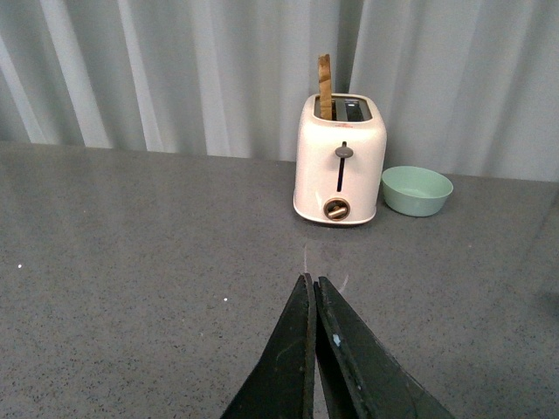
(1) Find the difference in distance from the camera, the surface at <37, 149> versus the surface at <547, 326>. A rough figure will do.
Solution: 459 mm
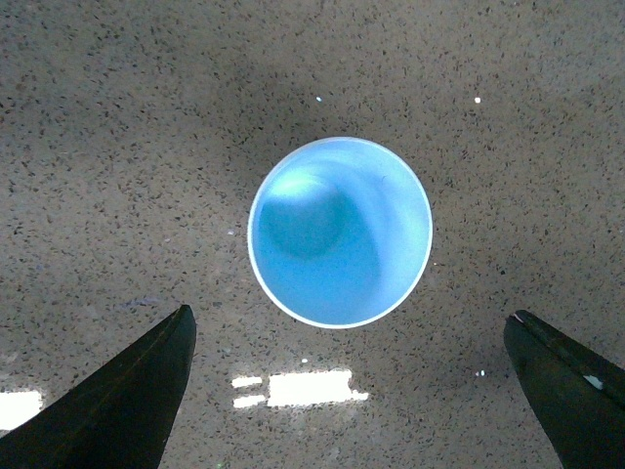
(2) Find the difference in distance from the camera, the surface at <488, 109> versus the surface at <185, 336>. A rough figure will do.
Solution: 160 mm
